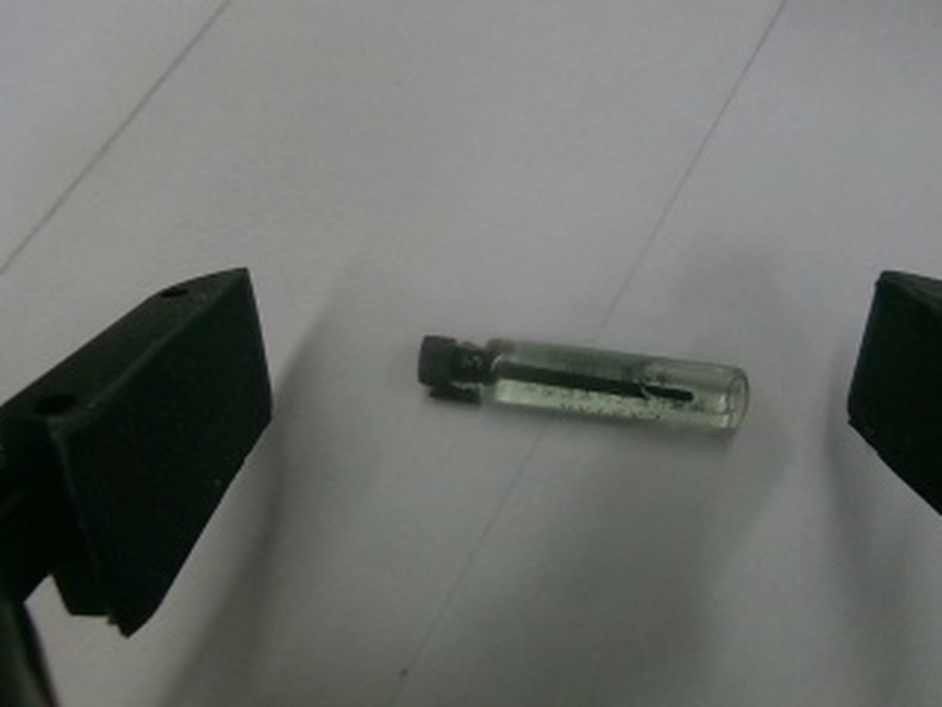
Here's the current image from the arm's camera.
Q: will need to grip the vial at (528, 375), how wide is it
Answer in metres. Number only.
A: 0.010
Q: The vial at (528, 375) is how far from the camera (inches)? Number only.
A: 4.1
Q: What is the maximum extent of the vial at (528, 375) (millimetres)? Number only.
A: 55
